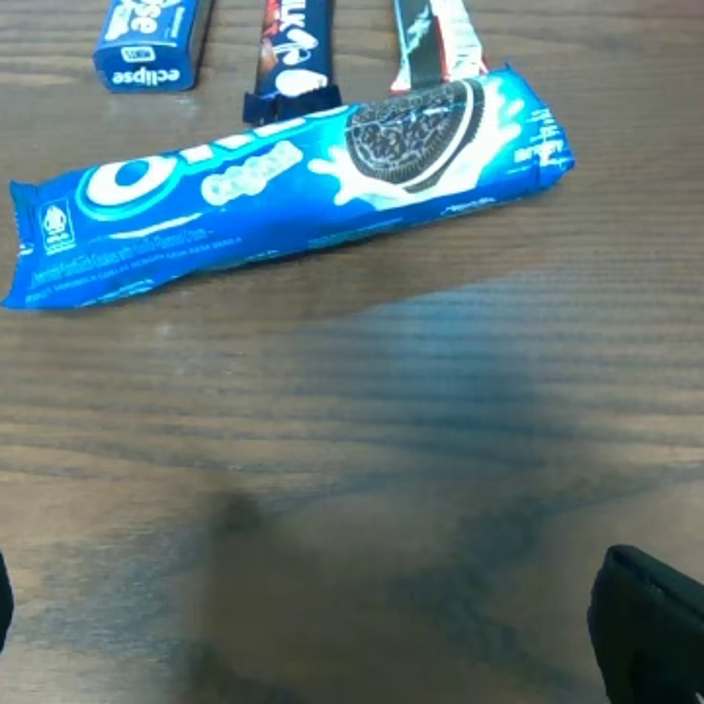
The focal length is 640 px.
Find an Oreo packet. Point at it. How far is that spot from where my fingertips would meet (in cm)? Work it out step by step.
Where the fingertips would meet: pixel (287, 577), depth ~ 9.5 cm
Oreo packet: pixel (352, 173), depth ~ 19.3 cm
Forward = object depth - fingertip depth = 19.3 - 9.5 = 9.8 cm
Right of the fingertips ~ 1.9 cm
Down from the fingertips ~ -8.8 cm
Total distance = sqrt(forward**2 + right**2 + down**2) = sqrt(9.8**2 + 1.9**2 + (-8.8)**2) = 13.3 cm
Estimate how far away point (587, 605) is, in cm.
16.6
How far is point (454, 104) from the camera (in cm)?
19.4
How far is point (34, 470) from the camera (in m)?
0.20
